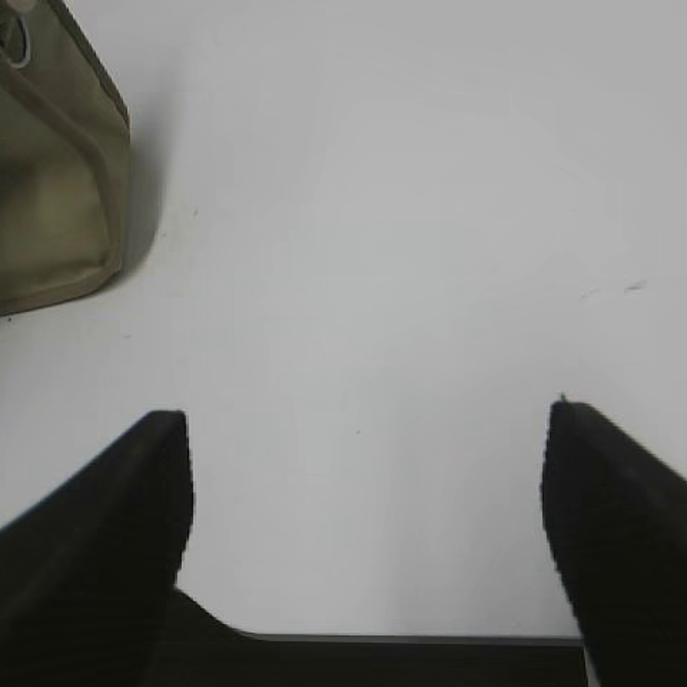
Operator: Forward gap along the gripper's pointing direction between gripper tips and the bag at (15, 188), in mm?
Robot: ~320 mm
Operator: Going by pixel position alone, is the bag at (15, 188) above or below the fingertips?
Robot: above
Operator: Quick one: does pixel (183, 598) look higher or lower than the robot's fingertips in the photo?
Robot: lower
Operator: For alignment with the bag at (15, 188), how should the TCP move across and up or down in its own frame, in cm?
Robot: left 20.4 cm / down 3.0 cm
